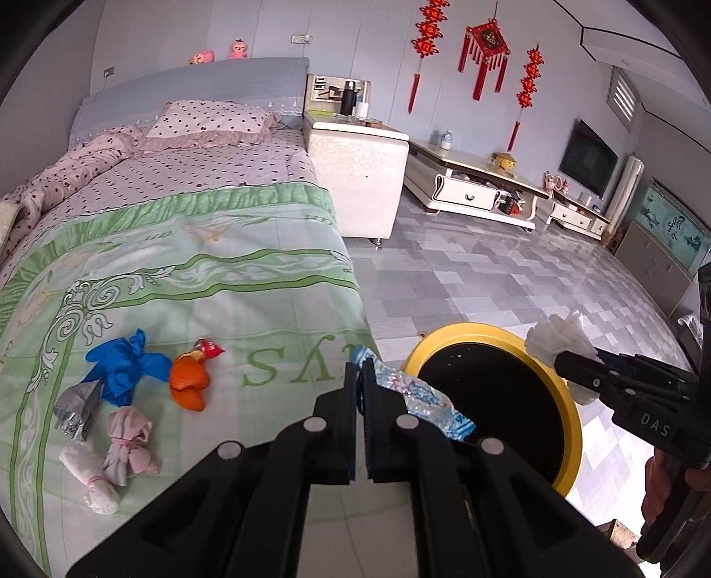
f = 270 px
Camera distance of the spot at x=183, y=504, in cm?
4.3

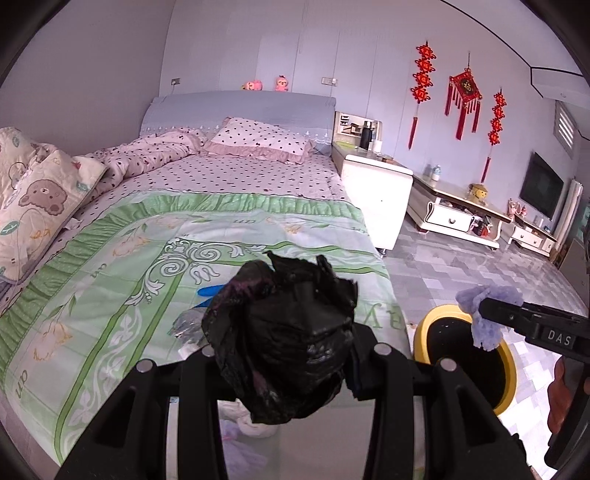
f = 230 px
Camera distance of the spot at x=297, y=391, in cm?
7.1

